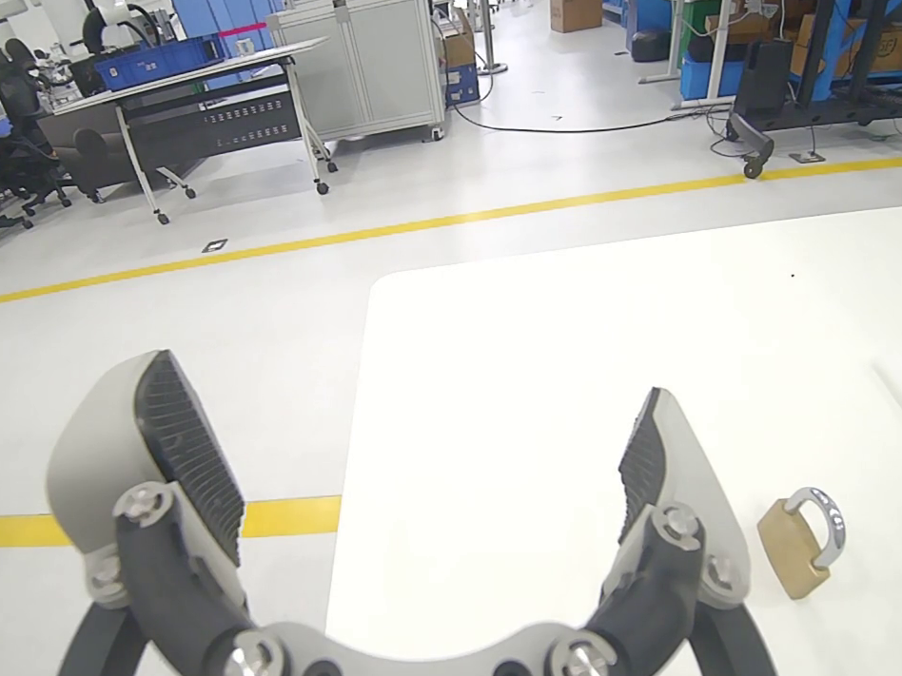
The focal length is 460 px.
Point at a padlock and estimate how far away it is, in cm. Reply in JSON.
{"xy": [802, 550], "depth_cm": 22.9}
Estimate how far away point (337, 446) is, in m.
1.33
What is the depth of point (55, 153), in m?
3.11
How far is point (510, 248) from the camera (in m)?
1.90
